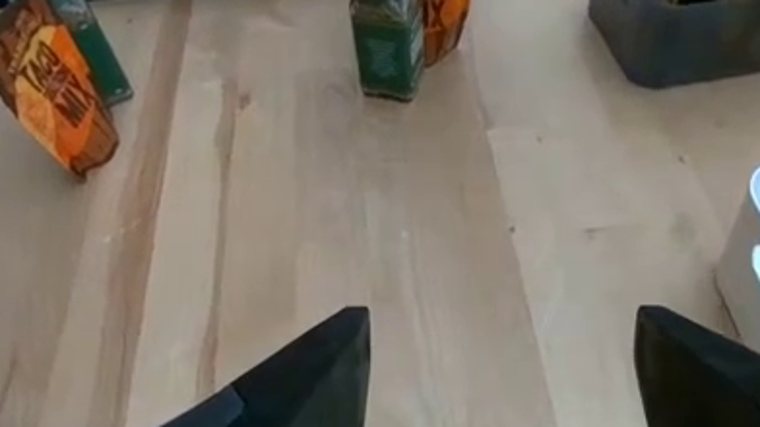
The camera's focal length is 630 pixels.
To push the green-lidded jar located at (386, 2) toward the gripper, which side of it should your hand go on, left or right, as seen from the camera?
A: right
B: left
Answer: B
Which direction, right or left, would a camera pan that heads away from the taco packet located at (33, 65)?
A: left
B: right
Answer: B
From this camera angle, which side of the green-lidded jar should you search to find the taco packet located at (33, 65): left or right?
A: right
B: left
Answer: B
